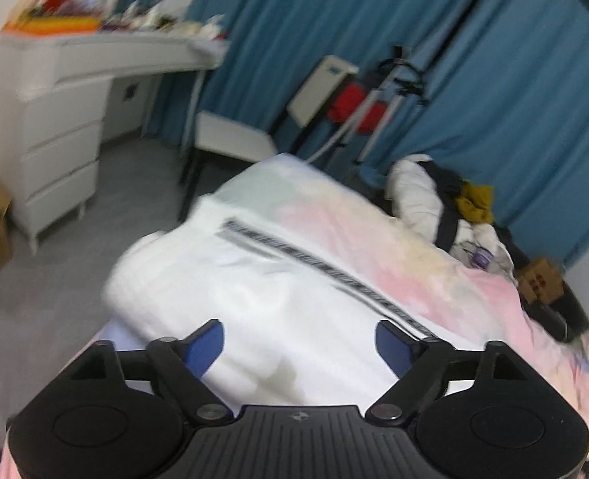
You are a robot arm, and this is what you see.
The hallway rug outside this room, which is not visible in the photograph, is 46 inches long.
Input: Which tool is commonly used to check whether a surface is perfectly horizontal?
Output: A spirit level
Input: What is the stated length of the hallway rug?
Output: 46 inches
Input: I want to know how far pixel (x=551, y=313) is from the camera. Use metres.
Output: 1.06 metres
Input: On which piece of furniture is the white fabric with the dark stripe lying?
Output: Bed
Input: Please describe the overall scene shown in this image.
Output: A black gripper with blue pads is positioned above a bed, on which a white piece of fabric with a dark stripe is spread over a pastel-coloured sheet. Behind the bed are a chair, a tripod-like stand and long blue curtains. A white desk with drawers stands on a grey floor at the left.
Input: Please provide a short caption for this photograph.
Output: Gripper above a bed with white fabric
